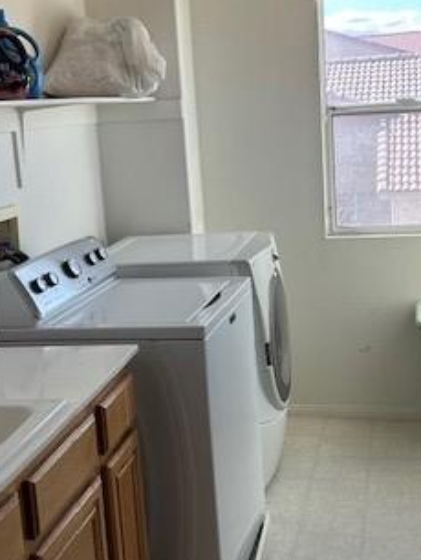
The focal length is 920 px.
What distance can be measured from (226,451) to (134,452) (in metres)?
0.34

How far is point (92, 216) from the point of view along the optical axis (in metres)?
3.77

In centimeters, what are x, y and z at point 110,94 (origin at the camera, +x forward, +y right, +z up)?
(330, -36, 67)

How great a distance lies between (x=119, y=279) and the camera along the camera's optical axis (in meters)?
3.22

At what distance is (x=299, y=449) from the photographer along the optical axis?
3963 millimetres

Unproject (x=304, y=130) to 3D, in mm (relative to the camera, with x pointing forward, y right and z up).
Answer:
(4053, 418, 662)

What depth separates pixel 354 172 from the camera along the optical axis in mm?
4106

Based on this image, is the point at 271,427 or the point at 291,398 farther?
the point at 291,398

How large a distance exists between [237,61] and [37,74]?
5.13 feet

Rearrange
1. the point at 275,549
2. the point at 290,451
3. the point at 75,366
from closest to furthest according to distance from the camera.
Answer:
the point at 75,366
the point at 275,549
the point at 290,451

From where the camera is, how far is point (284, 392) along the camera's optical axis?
3560 mm

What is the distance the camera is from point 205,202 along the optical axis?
4203mm

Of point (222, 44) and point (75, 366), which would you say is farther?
point (222, 44)

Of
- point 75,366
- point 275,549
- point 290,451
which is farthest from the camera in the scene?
point 290,451

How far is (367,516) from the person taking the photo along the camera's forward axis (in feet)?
11.0

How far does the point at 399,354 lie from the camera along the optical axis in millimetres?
4152

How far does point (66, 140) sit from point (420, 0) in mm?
1615

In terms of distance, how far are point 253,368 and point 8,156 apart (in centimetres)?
107

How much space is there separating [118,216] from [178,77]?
2.10 feet

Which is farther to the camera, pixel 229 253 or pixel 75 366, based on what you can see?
pixel 229 253

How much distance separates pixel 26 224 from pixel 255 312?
0.84 m

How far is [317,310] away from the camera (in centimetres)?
420

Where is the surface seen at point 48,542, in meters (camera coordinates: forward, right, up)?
(1.92, -0.33, -0.54)
